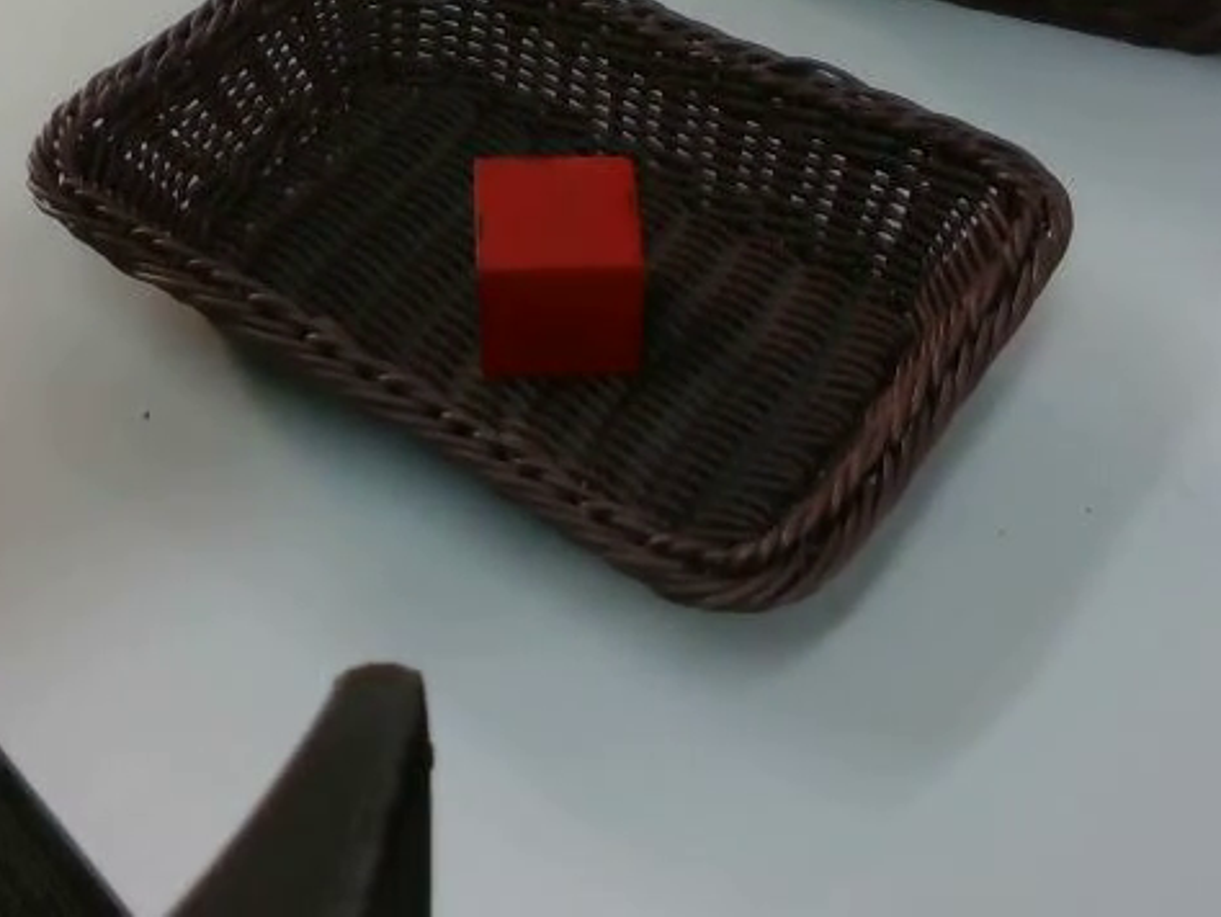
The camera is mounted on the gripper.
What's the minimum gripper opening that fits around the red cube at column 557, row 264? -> My estimate is 4.9cm.
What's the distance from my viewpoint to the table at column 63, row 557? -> I'd say 47.2cm.
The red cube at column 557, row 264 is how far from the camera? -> It's about 46.1cm away.
